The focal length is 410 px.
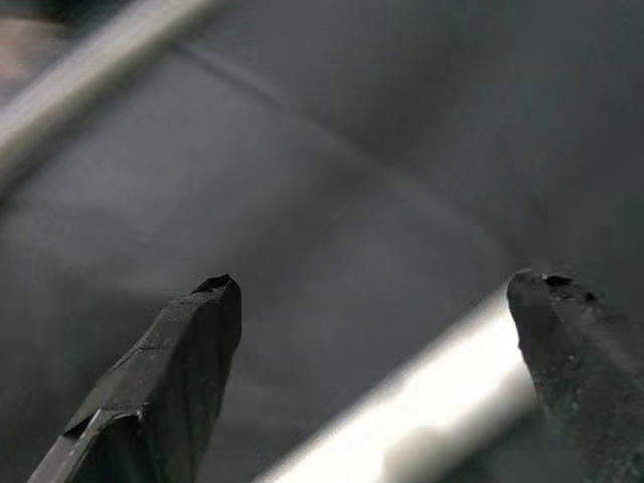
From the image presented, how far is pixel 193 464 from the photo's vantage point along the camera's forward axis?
0.254ft

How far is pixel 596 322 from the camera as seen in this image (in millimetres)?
74

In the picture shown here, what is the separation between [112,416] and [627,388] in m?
0.079

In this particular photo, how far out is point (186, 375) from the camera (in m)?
0.073

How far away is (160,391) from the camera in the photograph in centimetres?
6.4

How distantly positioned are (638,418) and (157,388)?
2.92 inches

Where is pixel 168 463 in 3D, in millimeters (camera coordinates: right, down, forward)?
(-26, 38, 67)

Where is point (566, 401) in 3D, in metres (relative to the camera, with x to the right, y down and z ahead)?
(0.047, 0.032, 0.078)

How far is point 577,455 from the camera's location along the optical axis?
7.6cm

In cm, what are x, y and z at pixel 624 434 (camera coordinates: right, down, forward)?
(4.8, 3.1, 6.4)

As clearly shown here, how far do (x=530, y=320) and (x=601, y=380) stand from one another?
24mm

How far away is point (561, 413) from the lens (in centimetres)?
7.9

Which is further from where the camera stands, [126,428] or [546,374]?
[546,374]

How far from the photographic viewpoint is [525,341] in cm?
9.4

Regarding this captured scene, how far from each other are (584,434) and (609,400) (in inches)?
0.44

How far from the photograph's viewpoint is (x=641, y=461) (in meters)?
0.062

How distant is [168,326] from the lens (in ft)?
0.249

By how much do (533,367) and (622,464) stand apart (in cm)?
2.7

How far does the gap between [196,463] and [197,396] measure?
0.046 feet
